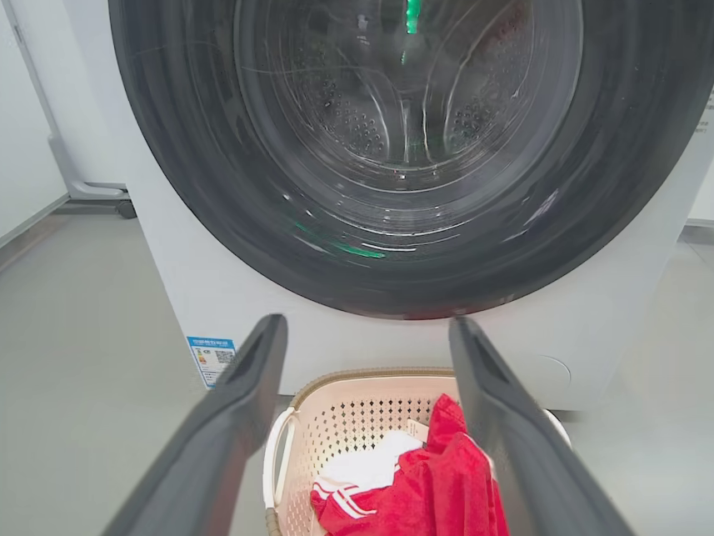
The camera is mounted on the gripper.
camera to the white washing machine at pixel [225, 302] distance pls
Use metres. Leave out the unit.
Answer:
0.511
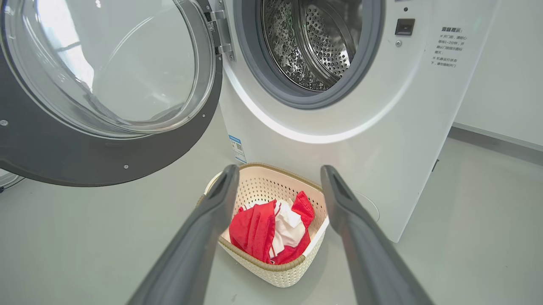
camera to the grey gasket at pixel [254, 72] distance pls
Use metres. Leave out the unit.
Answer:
0.499
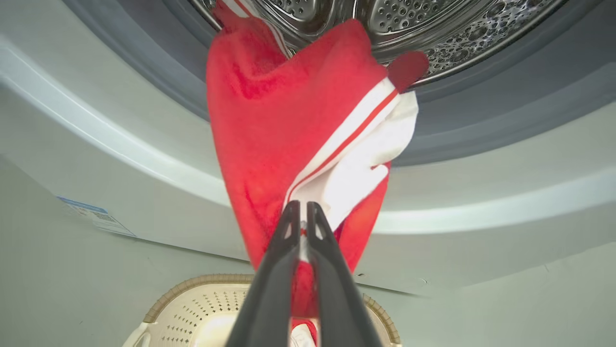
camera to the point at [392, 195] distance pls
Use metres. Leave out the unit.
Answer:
0.193
